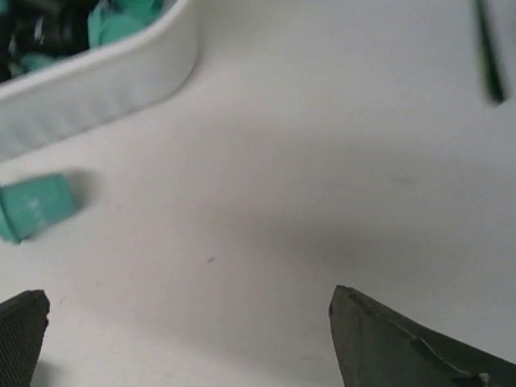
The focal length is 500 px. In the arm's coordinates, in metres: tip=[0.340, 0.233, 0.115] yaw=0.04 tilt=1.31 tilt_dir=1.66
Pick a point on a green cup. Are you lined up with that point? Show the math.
Green cup: at (24, 207)
Where the gripper would land if lowered vertically: (224, 368)
Gap right in the picture ≈ -0.099 m
Gap up in the picture ≈ 0.083 m
Picture right, in the arm's axes = (cos(yaw), sin(yaw)) = (cos(0.04), sin(0.04)) = (0.999, 0.040)
Picture up, in the arm's axes = (-sin(yaw), cos(yaw)) = (-0.040, 0.999)
Move = gap right × picture right + gap up × picture up = -0.099 × (0.999, 0.040) + 0.083 × (-0.040, 0.999) = (-0.102, 0.079) m
Target = tip + move = (0.340, 0.233) + (-0.102, 0.079) = (0.238, 0.312) m
Distance to move = √((-0.102)² + 0.079²) = 0.129 m
Lined up (within 0.02 m)? 0.129 ≥ 0.02, so no
